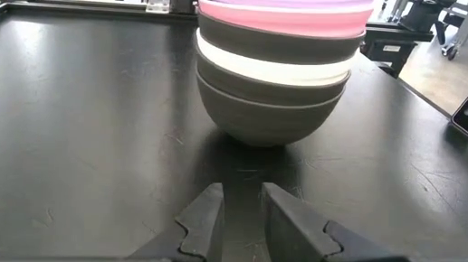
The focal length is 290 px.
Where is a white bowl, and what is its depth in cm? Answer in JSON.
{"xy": [269, 70], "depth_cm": 22.2}
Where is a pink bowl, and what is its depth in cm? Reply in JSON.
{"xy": [286, 20], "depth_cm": 20.1}
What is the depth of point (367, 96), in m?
0.451
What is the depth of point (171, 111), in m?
0.362
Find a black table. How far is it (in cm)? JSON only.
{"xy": [61, 117], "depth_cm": 32.9}
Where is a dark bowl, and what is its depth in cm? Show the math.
Location: (262, 117)
Edges: (205, 108), (327, 116)
Size in pixels = sqrt((327 - 205)^2 + (116 - 108)^2) = 122 px
Actual size: about 11.0 cm
Distance = focal length * actual size / size in pixels = 290 * 11.0 / 122 = 26.1 cm
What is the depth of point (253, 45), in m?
0.215
